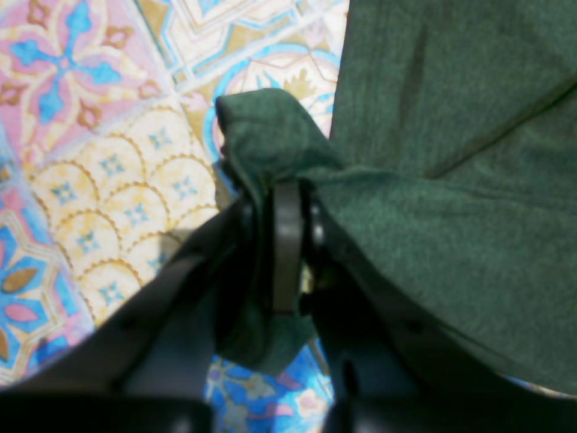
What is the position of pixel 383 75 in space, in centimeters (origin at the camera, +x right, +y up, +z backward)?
(4.9, 7.3, -17.0)

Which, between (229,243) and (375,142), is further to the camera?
(375,142)

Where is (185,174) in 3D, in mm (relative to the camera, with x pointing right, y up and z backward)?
(-53, 22, -167)

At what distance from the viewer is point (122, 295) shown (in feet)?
0.532

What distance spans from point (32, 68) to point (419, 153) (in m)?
0.207

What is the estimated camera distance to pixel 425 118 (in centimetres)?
16.7

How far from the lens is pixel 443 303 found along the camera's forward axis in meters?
0.149

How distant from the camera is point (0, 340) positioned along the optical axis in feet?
0.522

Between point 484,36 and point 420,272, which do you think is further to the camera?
point 484,36

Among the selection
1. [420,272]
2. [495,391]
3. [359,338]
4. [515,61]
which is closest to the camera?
[495,391]

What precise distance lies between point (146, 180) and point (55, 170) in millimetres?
48

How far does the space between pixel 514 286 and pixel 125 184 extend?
7.81 inches

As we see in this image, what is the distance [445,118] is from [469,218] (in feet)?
0.169

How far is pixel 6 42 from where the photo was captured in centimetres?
17.0

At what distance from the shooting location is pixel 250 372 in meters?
0.161

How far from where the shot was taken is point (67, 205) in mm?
165

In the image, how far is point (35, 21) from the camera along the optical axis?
0.171m
